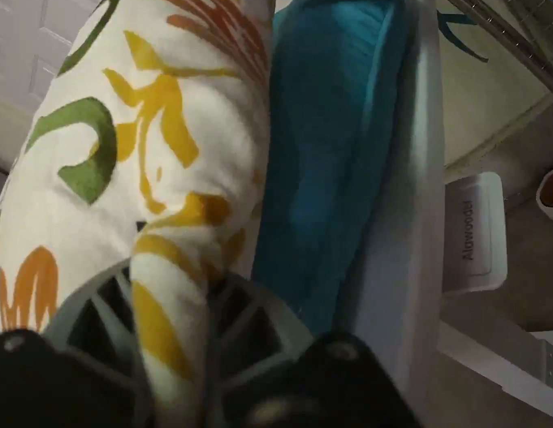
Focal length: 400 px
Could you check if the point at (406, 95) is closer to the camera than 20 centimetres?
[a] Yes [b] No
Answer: b
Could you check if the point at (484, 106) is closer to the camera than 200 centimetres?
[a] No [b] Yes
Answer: b
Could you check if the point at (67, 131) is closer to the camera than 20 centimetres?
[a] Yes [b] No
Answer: a
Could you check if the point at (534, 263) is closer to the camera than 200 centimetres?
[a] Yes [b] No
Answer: a
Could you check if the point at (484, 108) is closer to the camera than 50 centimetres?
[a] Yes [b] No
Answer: b
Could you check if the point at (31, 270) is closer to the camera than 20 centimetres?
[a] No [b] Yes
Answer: b
